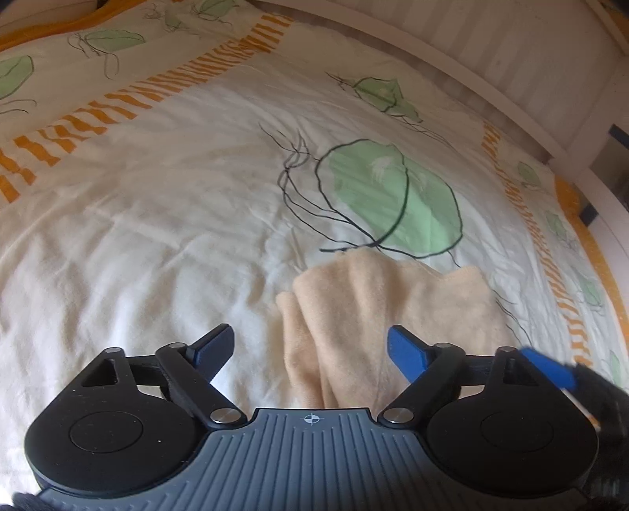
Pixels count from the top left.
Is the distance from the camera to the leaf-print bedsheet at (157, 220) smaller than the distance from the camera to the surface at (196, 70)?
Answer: yes
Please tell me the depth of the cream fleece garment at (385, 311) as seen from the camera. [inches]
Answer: 8.0 in
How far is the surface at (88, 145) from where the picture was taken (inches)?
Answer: 9.7 in
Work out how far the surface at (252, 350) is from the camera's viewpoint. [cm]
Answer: 18.6 cm
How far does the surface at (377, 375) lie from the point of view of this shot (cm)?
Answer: 17.9 cm
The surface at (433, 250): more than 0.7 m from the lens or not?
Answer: no
